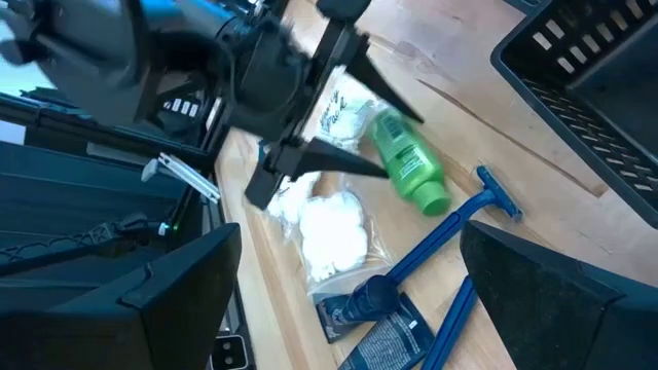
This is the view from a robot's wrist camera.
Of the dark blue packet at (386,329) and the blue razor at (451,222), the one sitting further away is the dark blue packet.
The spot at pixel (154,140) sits 652 mm from the camera.
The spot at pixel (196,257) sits 78 mm from the camera.
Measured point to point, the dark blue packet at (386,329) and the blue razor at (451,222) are 96 mm apart.
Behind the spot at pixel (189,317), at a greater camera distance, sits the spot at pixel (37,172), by 2615 mm.
